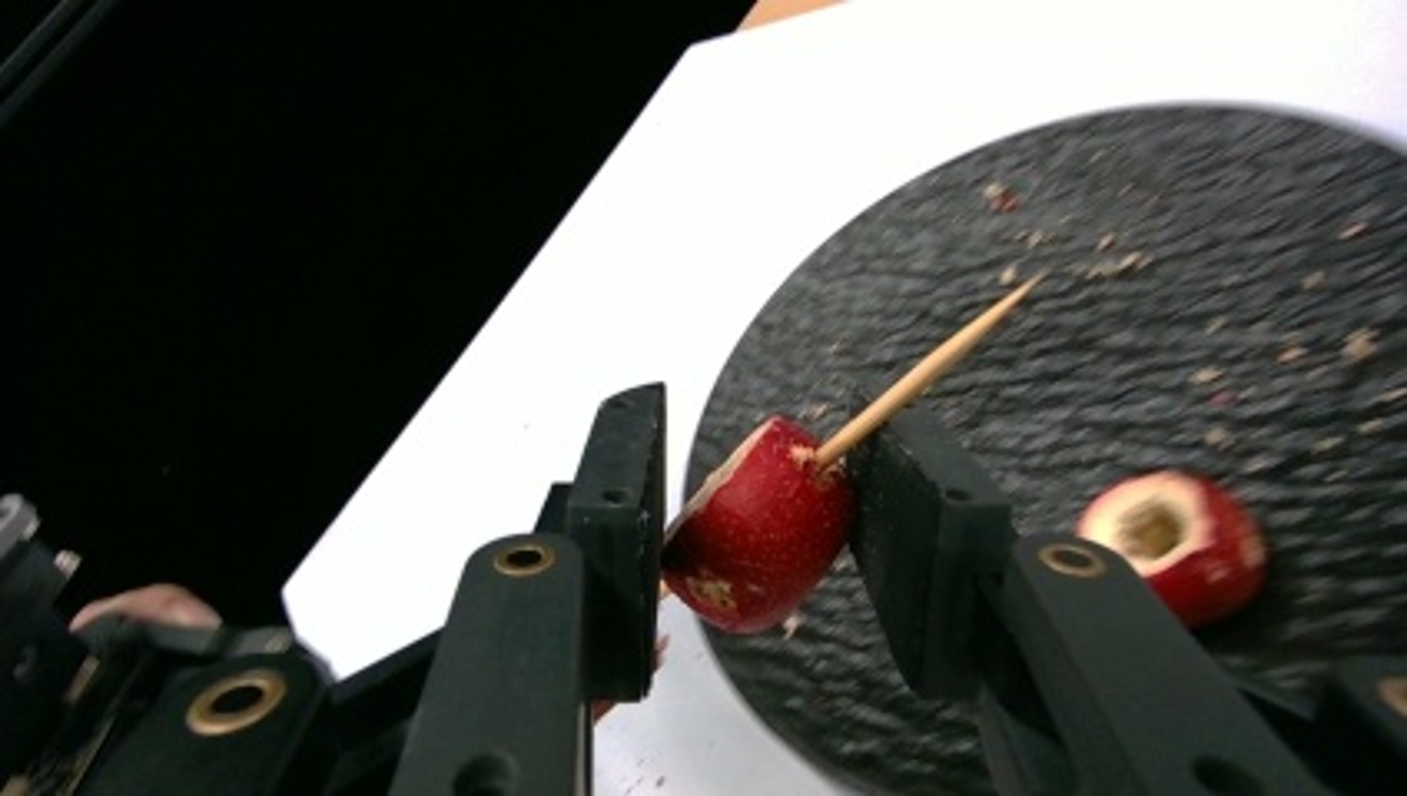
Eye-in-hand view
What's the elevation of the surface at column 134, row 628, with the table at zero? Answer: 13.4 cm
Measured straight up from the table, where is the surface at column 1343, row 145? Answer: 2.1 cm
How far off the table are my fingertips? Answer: 10.7 cm
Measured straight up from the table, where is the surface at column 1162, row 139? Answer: 2.0 cm
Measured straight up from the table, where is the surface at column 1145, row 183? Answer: 1.6 cm
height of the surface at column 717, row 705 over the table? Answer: 0.0 cm
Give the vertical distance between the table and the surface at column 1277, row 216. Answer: 1.6 cm
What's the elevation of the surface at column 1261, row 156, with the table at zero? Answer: 1.9 cm
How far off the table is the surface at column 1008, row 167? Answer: 1.9 cm
